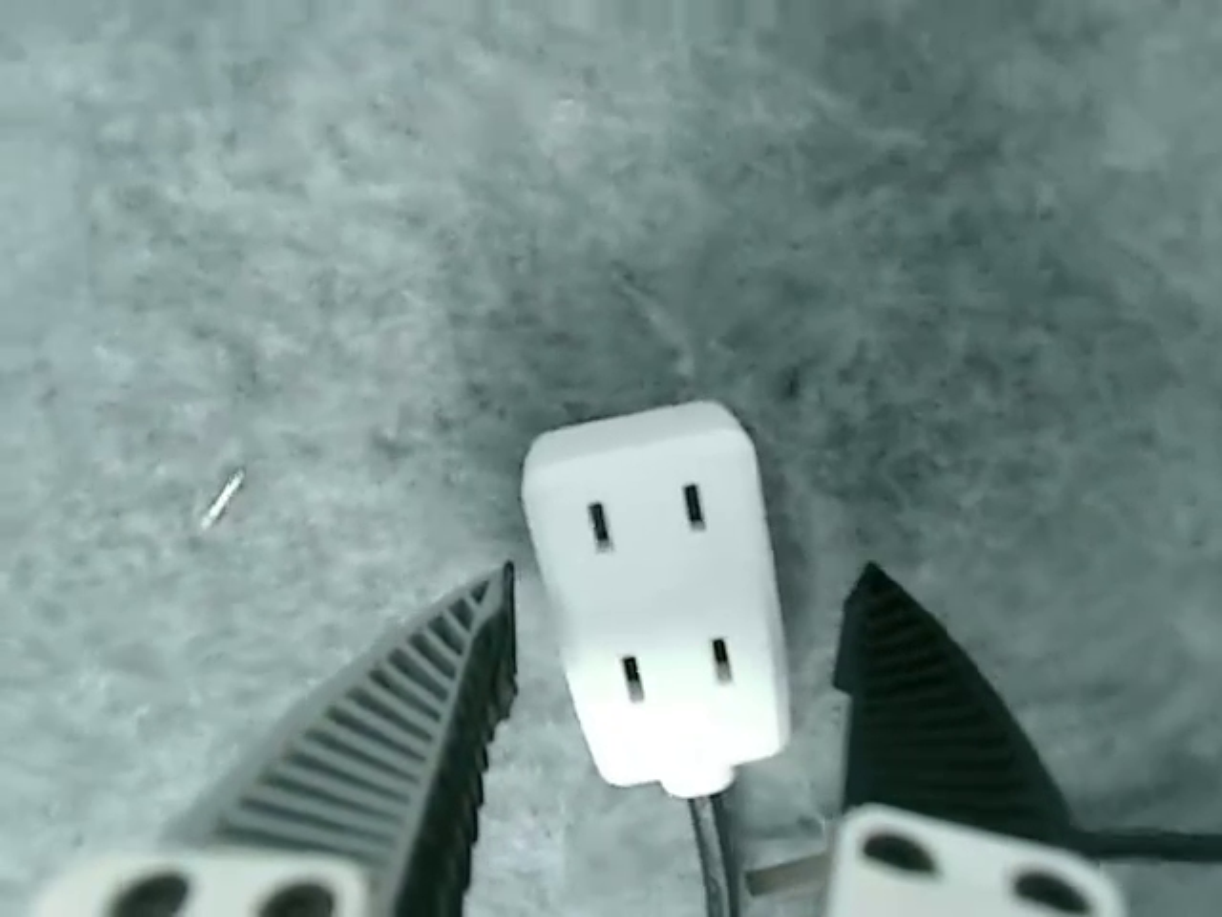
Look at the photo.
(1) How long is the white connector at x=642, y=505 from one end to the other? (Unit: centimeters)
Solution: Approximately 5.7 cm
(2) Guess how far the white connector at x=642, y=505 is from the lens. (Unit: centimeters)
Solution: Approximately 11.0 cm
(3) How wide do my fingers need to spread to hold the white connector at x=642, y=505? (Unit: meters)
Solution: Approximately 0.030 m
